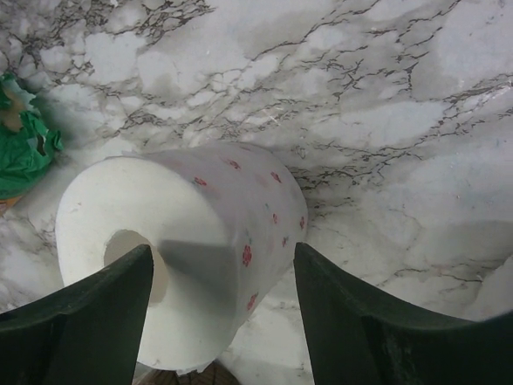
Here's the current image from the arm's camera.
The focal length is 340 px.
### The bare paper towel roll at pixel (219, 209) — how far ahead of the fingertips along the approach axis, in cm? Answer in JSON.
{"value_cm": 0.9}

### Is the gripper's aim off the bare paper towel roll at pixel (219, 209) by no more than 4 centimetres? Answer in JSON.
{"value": true}

